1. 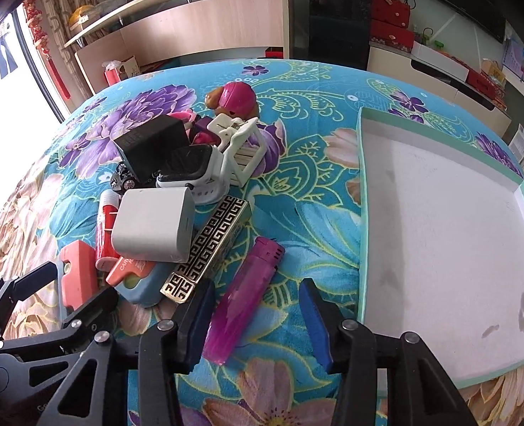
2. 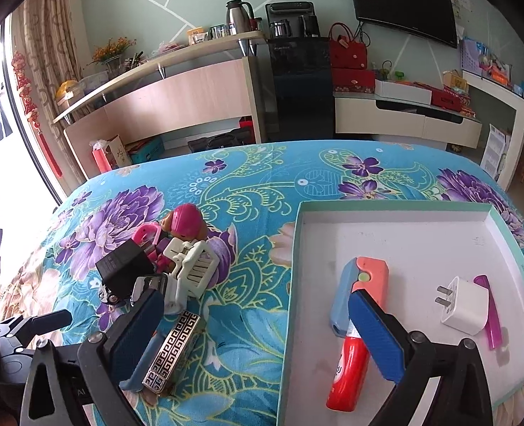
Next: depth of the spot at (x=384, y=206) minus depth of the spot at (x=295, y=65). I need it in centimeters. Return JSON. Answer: {"result_cm": -73.4}
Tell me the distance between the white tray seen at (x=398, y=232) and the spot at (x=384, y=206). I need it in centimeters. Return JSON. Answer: {"result_cm": 3.4}
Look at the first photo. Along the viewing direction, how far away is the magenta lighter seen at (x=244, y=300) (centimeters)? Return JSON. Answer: {"result_cm": 11.4}
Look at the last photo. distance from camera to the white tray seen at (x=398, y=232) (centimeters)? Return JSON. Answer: {"result_cm": 20.9}
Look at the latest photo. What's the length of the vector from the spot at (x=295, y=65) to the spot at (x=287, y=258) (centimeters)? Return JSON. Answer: {"result_cm": 111.5}
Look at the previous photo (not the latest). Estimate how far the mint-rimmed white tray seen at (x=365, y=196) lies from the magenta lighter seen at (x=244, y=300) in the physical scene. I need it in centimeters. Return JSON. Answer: {"result_cm": 9.4}
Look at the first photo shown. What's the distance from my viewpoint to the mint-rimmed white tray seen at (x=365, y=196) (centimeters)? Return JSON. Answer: {"result_cm": 12.2}
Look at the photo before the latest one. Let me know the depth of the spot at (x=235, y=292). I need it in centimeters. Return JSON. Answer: {"result_cm": 11.6}
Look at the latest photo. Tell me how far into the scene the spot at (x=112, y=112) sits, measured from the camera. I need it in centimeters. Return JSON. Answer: {"result_cm": 126.5}
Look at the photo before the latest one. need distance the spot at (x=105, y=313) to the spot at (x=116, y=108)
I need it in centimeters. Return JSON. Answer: {"result_cm": 35.1}
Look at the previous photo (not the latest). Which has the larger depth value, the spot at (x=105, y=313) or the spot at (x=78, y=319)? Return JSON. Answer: {"result": "spot at (x=105, y=313)"}
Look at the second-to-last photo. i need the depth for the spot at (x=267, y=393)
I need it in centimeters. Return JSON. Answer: {"result_cm": 8.8}
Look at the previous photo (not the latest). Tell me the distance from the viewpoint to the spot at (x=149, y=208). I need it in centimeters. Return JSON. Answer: {"result_cm": 10.9}
